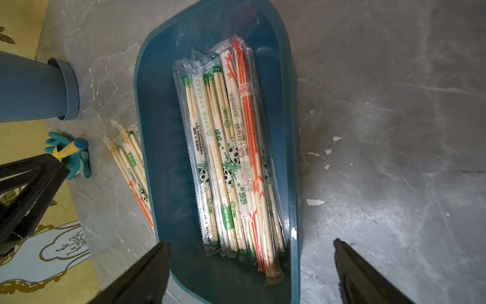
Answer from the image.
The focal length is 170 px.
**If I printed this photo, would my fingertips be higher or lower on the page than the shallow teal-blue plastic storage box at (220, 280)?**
Higher.

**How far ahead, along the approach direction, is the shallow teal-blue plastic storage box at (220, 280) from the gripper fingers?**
Around 4.5 cm.

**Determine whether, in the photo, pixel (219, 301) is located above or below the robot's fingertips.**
Below.

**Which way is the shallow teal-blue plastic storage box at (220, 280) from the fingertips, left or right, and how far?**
Left by 2.8 cm.

